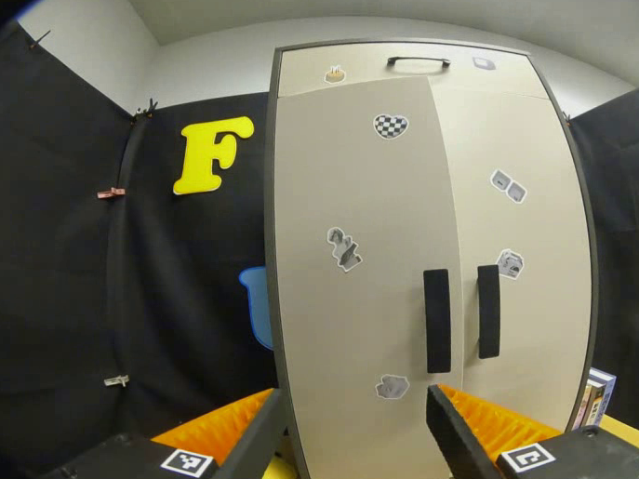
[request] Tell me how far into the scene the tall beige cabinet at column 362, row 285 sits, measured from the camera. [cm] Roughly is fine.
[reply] Around 40cm.
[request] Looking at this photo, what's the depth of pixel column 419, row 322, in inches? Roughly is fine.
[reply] Around 15in.
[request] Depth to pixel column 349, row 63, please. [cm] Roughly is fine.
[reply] Around 48cm.
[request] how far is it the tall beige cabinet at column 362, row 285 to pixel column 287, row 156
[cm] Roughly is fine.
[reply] Around 25cm.
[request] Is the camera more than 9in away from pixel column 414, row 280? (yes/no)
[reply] Yes.
